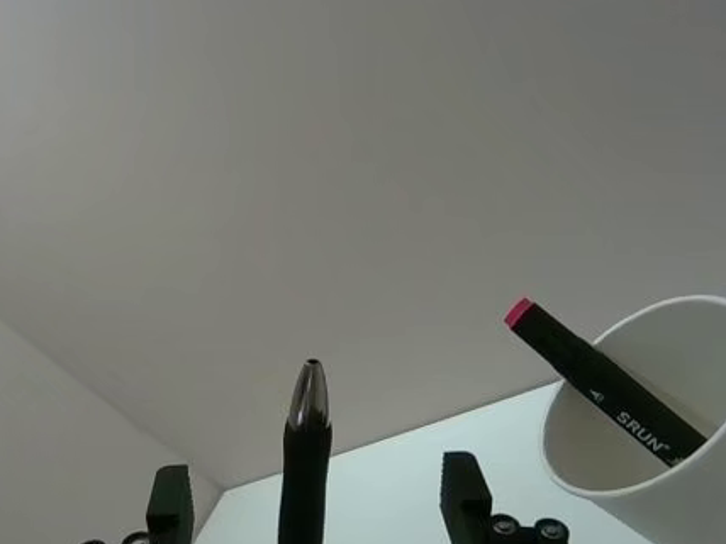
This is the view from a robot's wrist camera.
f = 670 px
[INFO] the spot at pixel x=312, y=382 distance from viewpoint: 0.16 m
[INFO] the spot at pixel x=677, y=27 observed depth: 0.31 m
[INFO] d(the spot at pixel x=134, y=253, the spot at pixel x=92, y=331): 0.21 m
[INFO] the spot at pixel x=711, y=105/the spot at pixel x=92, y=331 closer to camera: The spot at pixel x=711, y=105
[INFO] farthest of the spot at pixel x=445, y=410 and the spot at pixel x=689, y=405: The spot at pixel x=445, y=410
